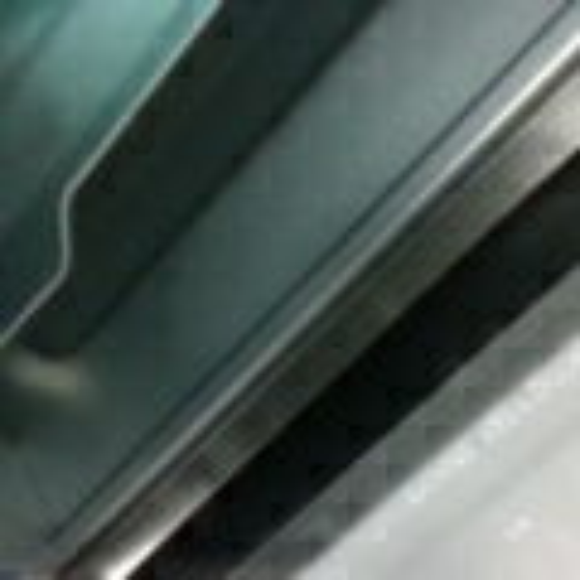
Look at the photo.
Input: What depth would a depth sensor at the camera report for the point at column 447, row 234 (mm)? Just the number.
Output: 155
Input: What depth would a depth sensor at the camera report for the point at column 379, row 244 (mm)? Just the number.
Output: 159
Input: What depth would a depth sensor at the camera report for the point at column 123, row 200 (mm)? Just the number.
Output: 200
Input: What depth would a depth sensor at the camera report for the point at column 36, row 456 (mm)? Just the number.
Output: 202
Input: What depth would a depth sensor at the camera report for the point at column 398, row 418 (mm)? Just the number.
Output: 162
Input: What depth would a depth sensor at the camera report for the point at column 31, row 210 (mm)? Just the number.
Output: 125
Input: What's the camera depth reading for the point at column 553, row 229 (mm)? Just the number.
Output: 151
